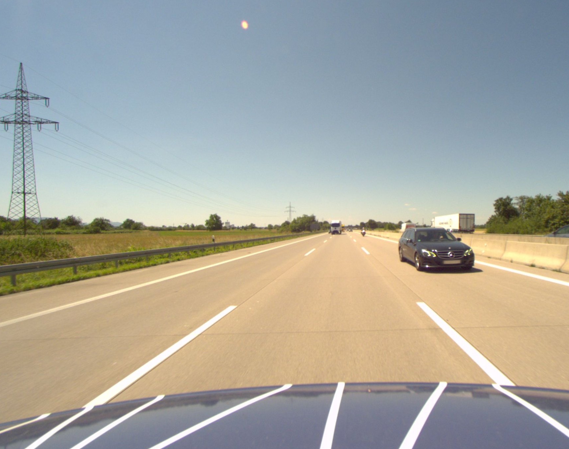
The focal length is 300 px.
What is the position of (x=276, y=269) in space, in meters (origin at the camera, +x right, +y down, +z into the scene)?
(-0.17, 1.89, 12.78)

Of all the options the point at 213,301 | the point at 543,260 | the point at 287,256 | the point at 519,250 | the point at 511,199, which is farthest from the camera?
the point at 511,199

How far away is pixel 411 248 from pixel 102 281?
11932mm

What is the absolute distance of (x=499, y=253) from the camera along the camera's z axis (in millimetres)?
11498

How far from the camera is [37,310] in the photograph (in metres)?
8.12

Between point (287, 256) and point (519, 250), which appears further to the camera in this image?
point (287, 256)

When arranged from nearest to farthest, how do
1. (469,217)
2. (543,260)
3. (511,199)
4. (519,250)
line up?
(543,260) → (519,250) → (469,217) → (511,199)

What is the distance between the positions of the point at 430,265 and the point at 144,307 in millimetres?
9953

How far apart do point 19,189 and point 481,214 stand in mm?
86448

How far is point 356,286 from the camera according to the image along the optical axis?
8089 mm

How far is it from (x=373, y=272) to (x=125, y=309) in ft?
23.9

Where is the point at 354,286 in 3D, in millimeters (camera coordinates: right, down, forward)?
(2030, 1749, 8211)

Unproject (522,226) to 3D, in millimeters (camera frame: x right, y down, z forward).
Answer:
(41142, 309, 44784)

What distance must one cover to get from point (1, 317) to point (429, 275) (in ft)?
35.0

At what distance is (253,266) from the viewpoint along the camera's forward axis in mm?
14432

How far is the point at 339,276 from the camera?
10.1m

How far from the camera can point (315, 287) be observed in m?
8.40

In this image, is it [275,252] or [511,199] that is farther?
[511,199]

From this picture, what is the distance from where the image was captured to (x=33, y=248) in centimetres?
2011

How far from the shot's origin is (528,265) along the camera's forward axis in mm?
9240

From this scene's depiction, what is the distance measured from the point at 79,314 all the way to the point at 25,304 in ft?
8.08

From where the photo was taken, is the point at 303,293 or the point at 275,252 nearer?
the point at 303,293

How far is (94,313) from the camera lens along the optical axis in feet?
23.8
